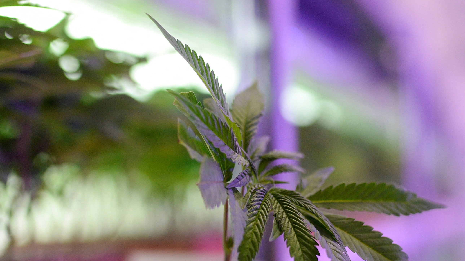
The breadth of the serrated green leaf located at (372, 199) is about 14 millimeters.
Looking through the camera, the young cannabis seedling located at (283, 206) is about 268 millimeters away.
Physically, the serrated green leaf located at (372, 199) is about 68 millimeters in length.
